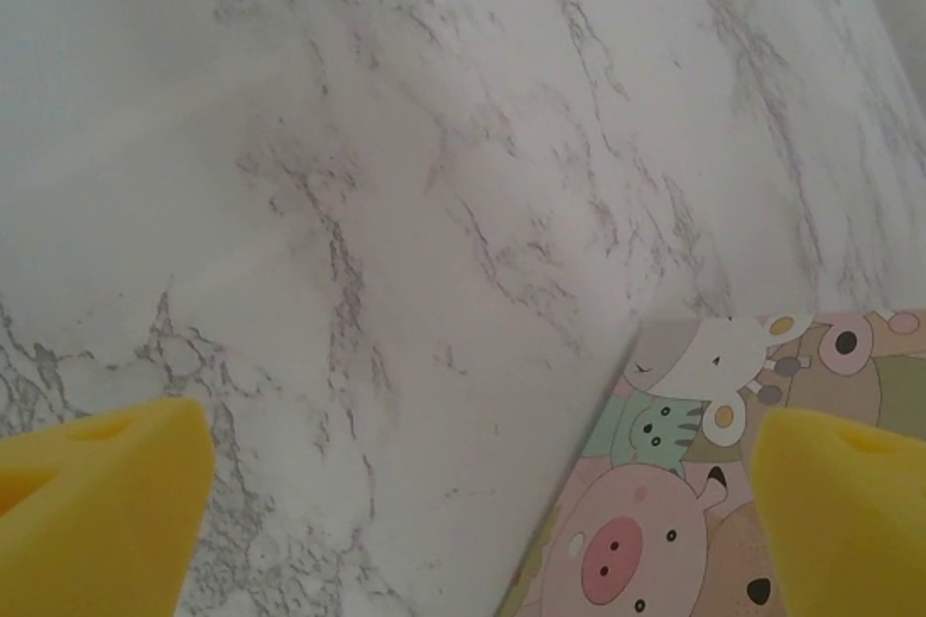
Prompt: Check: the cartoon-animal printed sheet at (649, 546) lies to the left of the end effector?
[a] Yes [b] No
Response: b

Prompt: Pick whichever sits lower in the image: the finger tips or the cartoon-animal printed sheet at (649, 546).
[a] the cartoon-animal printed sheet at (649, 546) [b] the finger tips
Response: a

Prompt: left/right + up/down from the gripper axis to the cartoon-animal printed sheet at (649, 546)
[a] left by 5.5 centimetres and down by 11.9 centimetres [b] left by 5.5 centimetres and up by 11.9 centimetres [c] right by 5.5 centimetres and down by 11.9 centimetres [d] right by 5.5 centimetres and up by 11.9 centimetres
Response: c

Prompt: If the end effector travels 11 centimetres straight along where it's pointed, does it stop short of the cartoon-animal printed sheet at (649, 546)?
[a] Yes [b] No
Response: b

